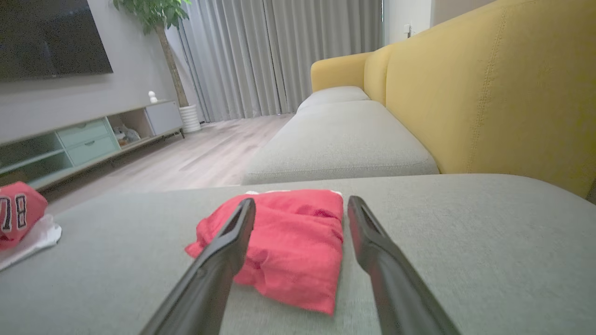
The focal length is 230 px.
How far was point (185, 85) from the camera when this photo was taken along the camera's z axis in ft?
11.645

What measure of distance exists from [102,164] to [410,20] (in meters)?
3.230

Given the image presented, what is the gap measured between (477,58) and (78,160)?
252.7 cm

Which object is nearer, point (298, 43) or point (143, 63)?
point (143, 63)

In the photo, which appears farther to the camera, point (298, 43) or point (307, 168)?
point (298, 43)

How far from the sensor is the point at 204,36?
340.3 cm

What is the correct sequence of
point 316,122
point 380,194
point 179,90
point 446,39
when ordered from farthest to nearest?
1. point 179,90
2. point 316,122
3. point 446,39
4. point 380,194

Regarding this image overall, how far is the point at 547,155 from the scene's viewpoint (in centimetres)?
46.8

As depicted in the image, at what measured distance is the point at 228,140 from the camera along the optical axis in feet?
8.492

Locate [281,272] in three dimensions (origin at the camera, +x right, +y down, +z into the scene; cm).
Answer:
(-1.6, 7.8, 20.6)

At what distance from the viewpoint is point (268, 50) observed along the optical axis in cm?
336.4

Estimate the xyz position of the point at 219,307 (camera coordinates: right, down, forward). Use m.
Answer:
(-0.024, 0.037, 0.070)

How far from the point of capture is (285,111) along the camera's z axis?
372.8 cm

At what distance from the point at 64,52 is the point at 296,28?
2.631m

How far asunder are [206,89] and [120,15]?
1.387 meters

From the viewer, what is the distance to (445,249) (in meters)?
0.252

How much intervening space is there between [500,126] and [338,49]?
3.316 m

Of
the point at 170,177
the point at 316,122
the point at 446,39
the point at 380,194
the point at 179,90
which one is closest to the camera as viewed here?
the point at 380,194

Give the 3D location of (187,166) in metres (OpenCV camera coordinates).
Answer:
(-0.921, -0.161, 1.910)

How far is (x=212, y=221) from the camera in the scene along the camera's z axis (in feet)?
0.891

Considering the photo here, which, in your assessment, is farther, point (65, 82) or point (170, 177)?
point (65, 82)

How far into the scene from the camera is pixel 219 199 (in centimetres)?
44.0

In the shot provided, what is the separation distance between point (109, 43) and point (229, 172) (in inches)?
88.12
